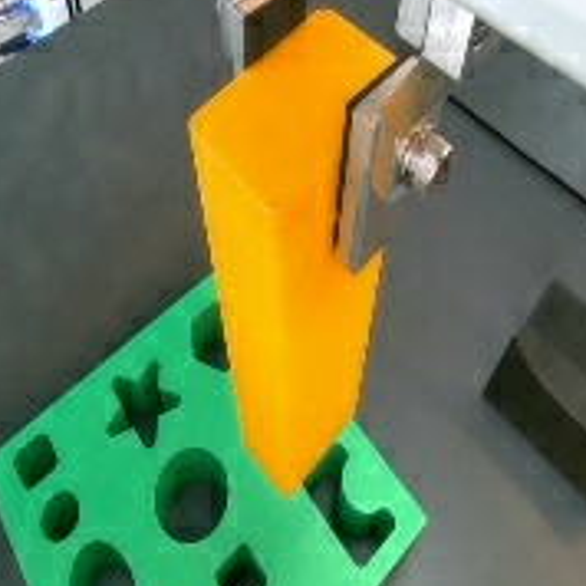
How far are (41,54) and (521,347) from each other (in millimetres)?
420

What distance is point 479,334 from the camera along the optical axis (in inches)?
19.52

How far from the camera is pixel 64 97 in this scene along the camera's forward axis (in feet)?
1.374

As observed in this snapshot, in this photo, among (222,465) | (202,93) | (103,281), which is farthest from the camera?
(202,93)

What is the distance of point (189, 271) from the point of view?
0.499 metres

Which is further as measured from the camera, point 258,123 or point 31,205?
point 31,205

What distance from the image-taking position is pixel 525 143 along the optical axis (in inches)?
23.88

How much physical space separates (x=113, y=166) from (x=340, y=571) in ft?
1.015

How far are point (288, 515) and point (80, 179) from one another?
0.268m

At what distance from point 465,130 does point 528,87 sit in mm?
75

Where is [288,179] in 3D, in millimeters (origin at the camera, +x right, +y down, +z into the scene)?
(-1, -20, 122)

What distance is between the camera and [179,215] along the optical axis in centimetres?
48.8

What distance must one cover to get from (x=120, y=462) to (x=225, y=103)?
0.961 feet

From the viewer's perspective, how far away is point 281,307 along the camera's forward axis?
14.4 cm

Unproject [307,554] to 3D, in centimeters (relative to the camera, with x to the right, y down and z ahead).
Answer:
(1.0, 13.3, 35.0)

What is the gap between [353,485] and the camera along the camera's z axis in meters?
0.372

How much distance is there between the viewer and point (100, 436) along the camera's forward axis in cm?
38.0

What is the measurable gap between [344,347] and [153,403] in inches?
11.11

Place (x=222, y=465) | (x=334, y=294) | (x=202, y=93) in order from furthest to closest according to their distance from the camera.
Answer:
(x=202, y=93)
(x=222, y=465)
(x=334, y=294)

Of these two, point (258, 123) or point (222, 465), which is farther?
point (222, 465)

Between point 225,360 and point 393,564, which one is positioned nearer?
point 393,564

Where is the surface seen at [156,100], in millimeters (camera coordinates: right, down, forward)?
(-124, -131, 465)

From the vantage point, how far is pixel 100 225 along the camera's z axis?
444 mm
